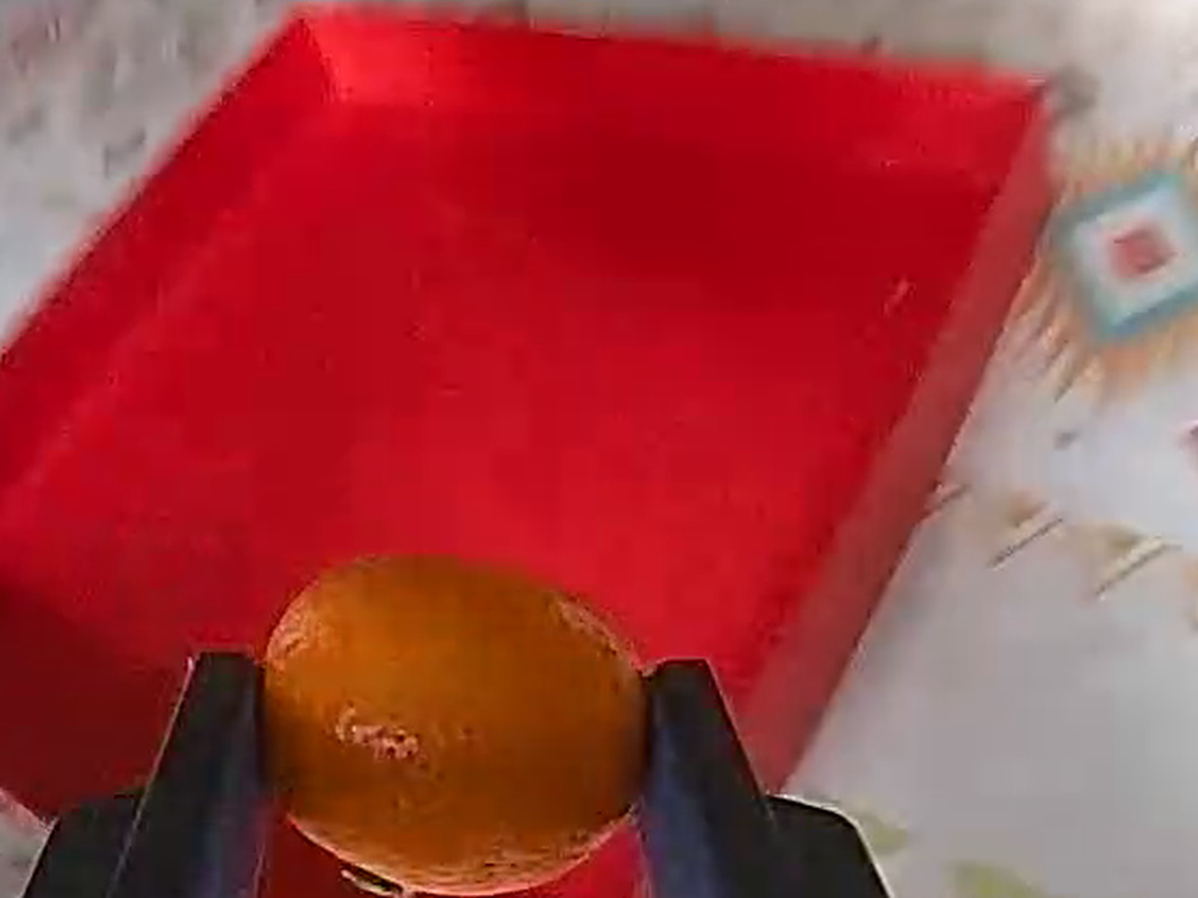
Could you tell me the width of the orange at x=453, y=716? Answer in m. I'd put it at 0.033 metres.
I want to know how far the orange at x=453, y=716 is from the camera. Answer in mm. The camera is 109 millimetres from the orange at x=453, y=716.
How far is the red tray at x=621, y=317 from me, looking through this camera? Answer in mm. That's 309 millimetres.
